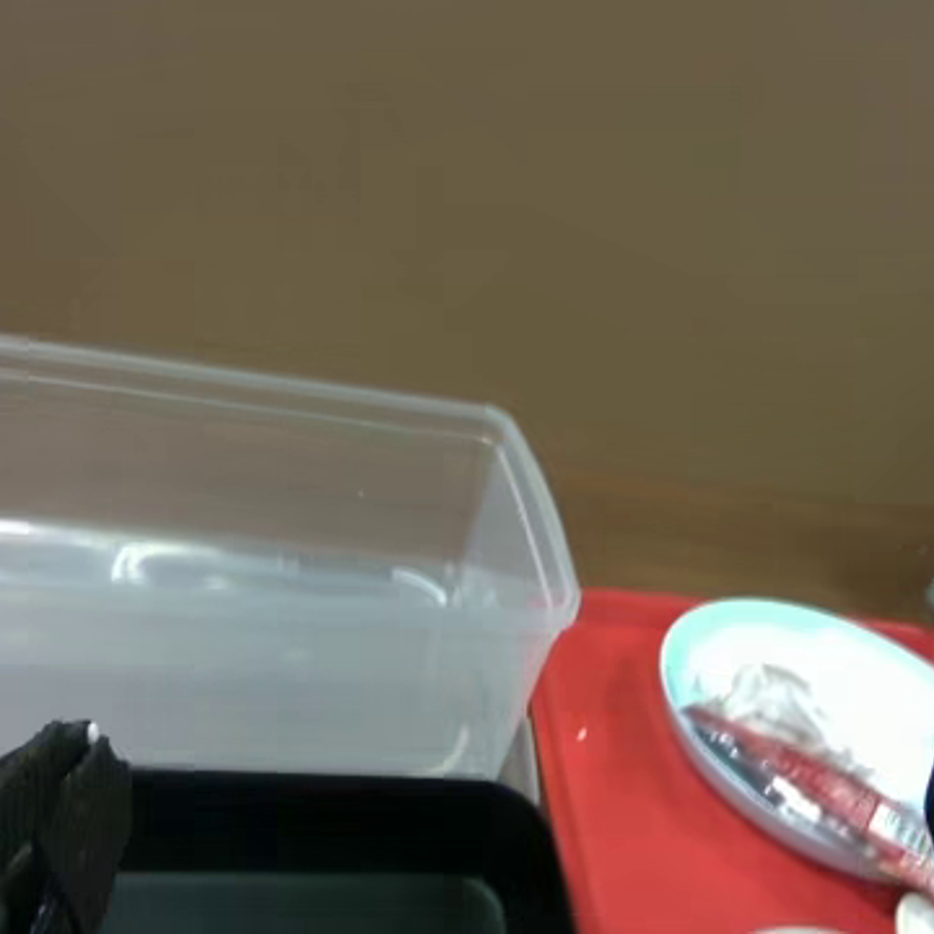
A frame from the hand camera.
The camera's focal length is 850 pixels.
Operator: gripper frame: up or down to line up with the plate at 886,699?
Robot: It's down.
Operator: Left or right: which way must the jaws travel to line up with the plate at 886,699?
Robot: That's right.
